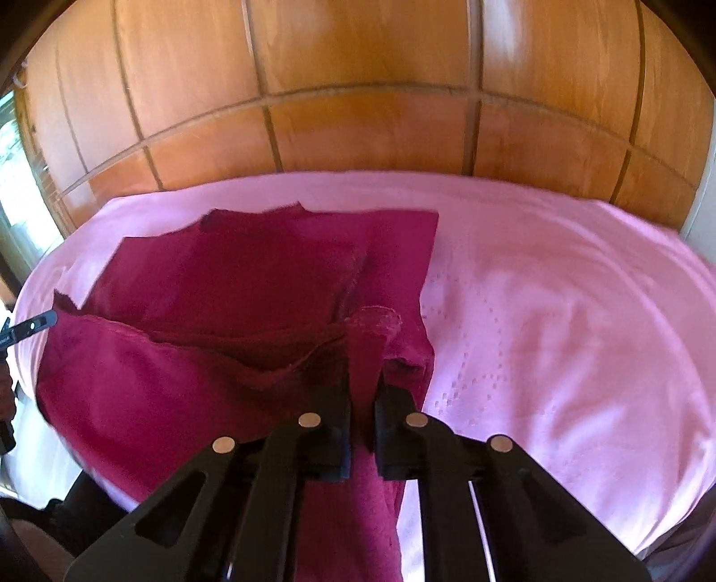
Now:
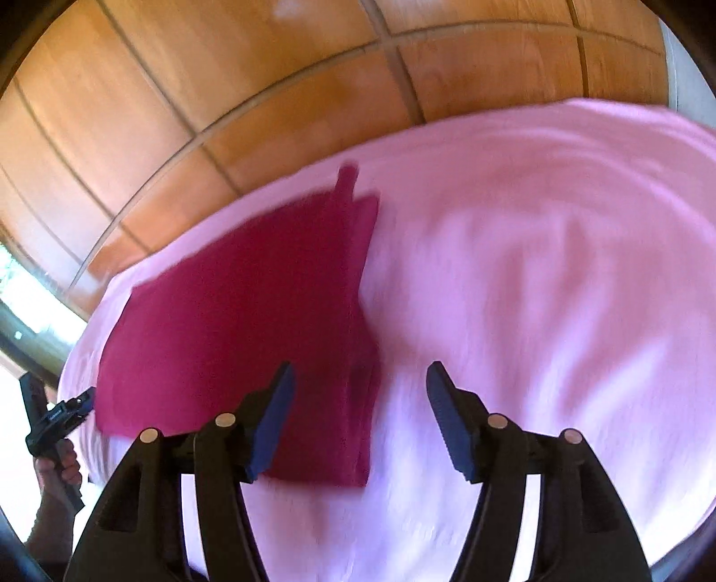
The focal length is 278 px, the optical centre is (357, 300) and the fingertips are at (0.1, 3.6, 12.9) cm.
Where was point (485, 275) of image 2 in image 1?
[514, 325]
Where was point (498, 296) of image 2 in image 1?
[522, 343]
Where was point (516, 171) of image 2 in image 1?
[546, 251]
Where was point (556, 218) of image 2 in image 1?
[570, 299]
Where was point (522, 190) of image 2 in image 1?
[549, 269]
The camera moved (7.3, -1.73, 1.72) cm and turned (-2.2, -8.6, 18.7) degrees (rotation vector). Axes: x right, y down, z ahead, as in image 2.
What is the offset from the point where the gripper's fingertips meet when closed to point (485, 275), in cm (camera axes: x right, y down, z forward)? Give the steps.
Same point in image 1: (514, 325)
Lens distortion: too large to triangulate
Depth by eye: about 15.9 cm
Right of the camera: about 8.0 cm
Down from the camera: about -1.6 cm
From the fingertips = (right, down, depth) - fingertips = (8.0, -1.6, 15.9) - (0.1, 3.6, 12.9) = (7.9, -5.2, 3.0) cm
Would the fingertips close on that exact spot? no
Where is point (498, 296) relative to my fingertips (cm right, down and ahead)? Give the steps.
Same point in image 1: (522, 343)
Lens distortion: too large to triangulate
Depth by eye: about 14.8 cm
Right of the camera: about 8.3 cm
Down from the camera: about -0.3 cm
From the fingertips = (right, down, depth) - fingertips = (8.3, -0.3, 14.8) - (0.1, 3.6, 12.9) = (8.2, -3.9, 1.9) cm
Would the fingertips close on that exact spot? no
